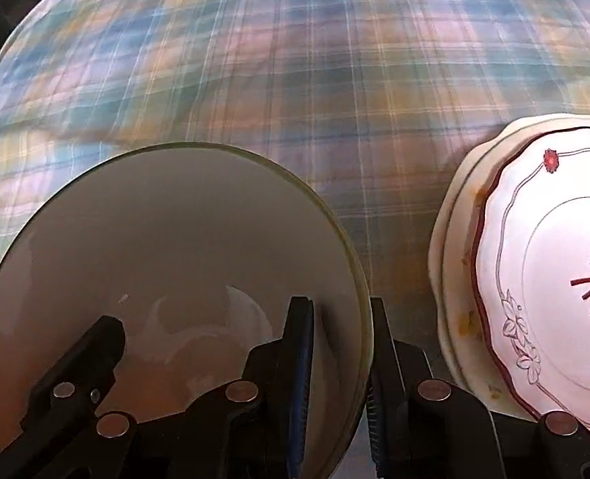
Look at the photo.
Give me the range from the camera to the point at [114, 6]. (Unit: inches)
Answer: Around 15.3 in.
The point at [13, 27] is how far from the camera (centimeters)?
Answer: Somewhere near 111.8 cm.
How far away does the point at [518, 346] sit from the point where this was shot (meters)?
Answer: It's 0.153 m away.
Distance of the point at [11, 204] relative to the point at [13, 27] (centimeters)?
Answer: Roughly 136.3 cm.
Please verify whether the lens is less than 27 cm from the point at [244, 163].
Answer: Yes.
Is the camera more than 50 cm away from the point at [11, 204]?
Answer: No.
